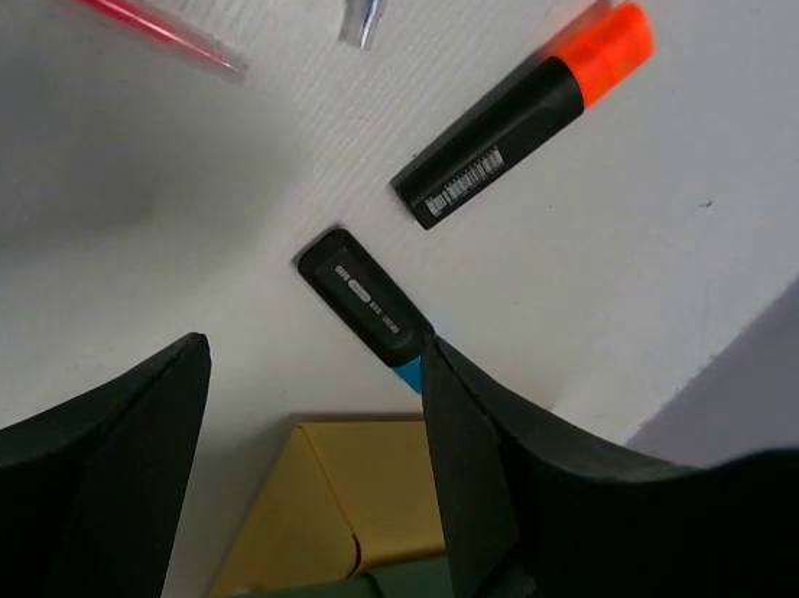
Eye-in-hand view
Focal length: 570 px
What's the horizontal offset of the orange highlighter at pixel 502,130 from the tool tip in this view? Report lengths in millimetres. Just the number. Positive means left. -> -64
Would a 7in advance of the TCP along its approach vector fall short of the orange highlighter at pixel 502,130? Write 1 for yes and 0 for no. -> 0
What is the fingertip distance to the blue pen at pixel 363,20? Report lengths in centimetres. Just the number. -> 10.0
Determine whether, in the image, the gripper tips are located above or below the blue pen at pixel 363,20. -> below
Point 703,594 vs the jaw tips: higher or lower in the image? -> lower
